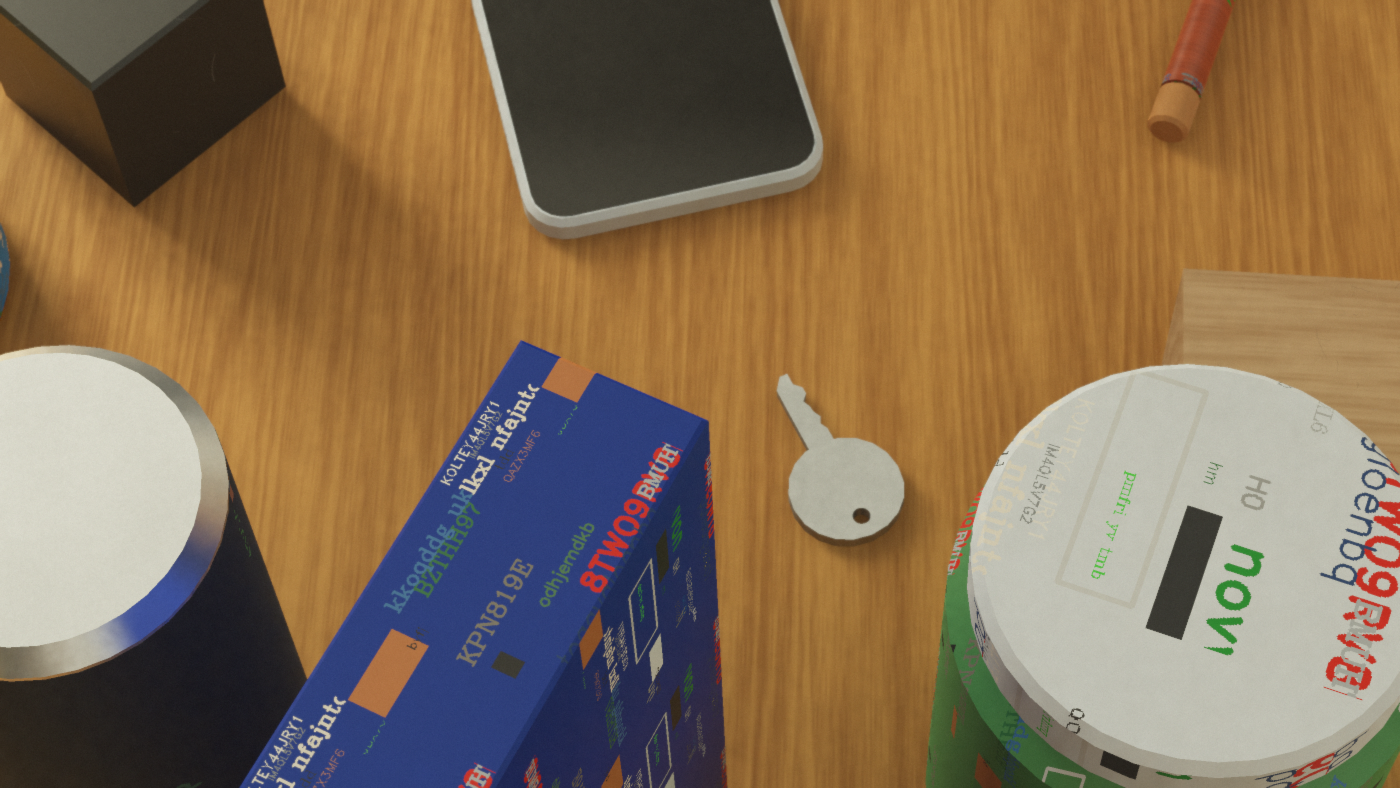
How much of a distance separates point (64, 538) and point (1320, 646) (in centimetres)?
21.6

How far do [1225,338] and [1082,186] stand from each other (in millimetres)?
88

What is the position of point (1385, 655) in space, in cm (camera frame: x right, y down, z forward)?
(11.7, 4.5, 46.9)

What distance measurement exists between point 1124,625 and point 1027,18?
243 mm

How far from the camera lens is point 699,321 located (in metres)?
0.636

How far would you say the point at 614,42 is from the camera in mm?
667

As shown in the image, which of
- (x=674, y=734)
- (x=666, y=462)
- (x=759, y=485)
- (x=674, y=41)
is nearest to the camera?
(x=666, y=462)

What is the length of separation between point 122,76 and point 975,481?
21.2cm

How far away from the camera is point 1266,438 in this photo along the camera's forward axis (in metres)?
0.491

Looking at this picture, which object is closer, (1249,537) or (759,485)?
(1249,537)

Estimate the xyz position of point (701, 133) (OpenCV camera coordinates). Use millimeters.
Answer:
(0, -62, 653)

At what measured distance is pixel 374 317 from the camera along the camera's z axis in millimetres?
639

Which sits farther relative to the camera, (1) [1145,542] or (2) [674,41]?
(2) [674,41]

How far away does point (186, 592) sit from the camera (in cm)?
47.2

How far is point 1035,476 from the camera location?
1.603 ft

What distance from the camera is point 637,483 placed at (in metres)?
0.424

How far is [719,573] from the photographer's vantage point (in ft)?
1.980
